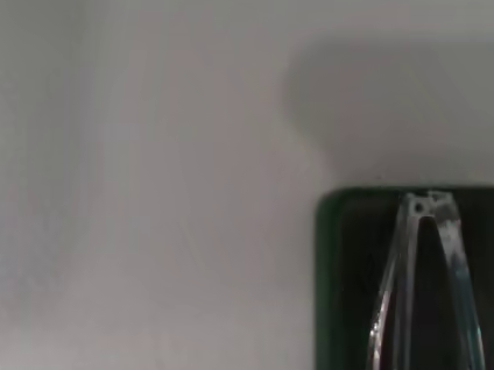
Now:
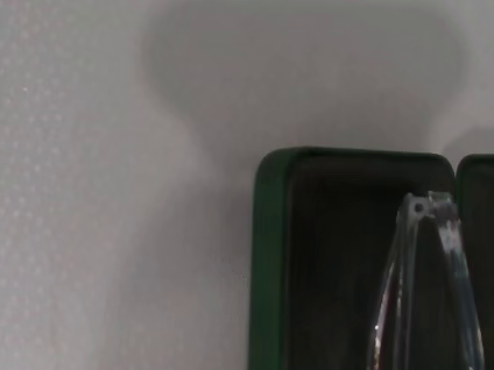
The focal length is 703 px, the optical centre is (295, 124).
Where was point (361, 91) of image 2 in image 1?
[432, 138]
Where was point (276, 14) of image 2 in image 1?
[348, 75]
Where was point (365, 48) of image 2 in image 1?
[433, 98]
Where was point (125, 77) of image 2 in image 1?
[220, 140]
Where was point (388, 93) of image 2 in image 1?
[458, 138]
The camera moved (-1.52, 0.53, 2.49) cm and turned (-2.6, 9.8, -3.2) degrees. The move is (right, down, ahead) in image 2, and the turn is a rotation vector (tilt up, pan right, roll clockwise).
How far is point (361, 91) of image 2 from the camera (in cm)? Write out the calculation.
Match in image 1: (432, 138)
Lens distortion: small
Without the rotation = (432, 138) rotated by (2.6, -9.8, 3.2) degrees = (310, 110)
Disparity in x = 310 - 361 = -51 px
Pixels from centre = 310 - 295 = 15 px
Depth = (focal length * move right - pixels from centre * move ahead) / disparity = (703 * (-1.52) - 15 * 2.49) / (-51) = (-1068.56 - 37.35) / (-51) = -1105.91 / (-51) = 21.7 cm
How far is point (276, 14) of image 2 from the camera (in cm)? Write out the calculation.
Match in image 1: (348, 75)
Lens distortion: small
Without the rotation = (348, 75) rotated by (2.6, -9.8, 3.2) degrees = (231, 42)
Disparity in x = 231 - 276 = -45 px
Pixels from centre = 231 - 295 = -64 px
Depth = (focal length * move right - pixels from centre * move ahead) / disparity = (703 * (-1.52) - (-64) * 2.49) / (-45) = (-1068.56 - (-159.36)) / (-45) = -909.2 / (-45) = 20.2 cm
